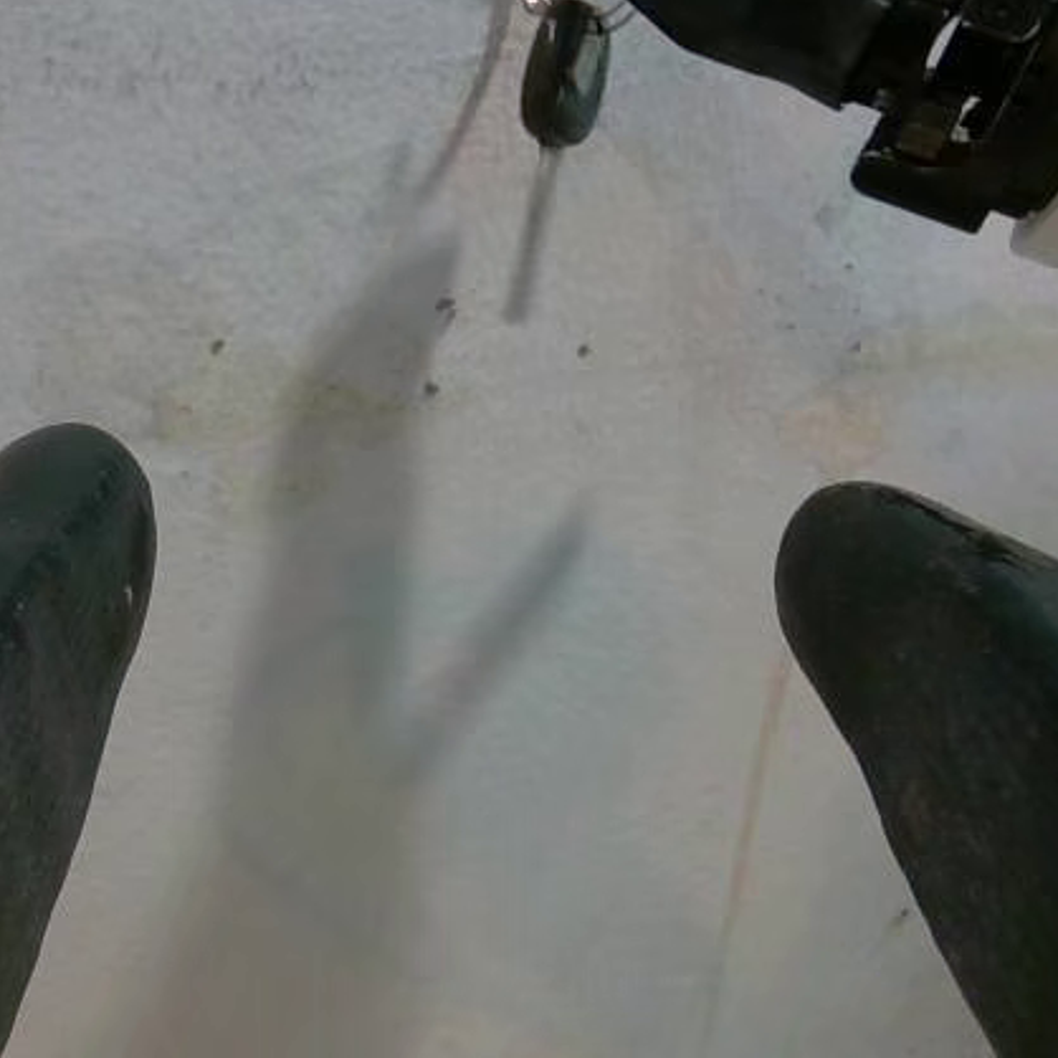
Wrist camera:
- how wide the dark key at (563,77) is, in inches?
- 0.8 inches.
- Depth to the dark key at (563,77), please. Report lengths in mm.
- 259 millimeters.
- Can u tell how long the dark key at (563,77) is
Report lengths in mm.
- 36 millimeters.
